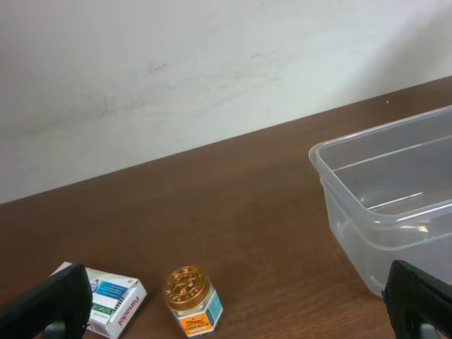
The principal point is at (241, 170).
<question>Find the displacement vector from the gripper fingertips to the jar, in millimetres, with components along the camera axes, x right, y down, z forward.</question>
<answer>[-41, 68, 158]</answer>
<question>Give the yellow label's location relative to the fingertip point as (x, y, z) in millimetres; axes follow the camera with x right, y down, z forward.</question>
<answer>[-37, 99, 167]</answer>
